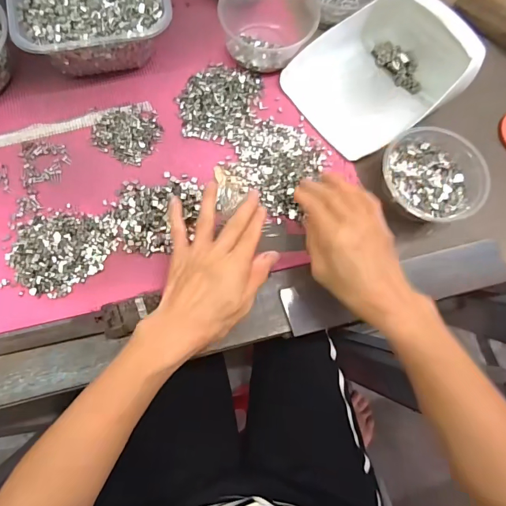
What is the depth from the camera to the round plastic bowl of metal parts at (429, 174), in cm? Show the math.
Opposite edges: (382, 174), (490, 174)
Actual span across the view ≈ 11.8 cm
Apparent span = 490 − 382 = 108 px
Focal length ≈ 390 px
Distance from the camera = focal length × actual span ÷ apparent span = 390 × 11.8 ÷ 108 = 42.6 cm
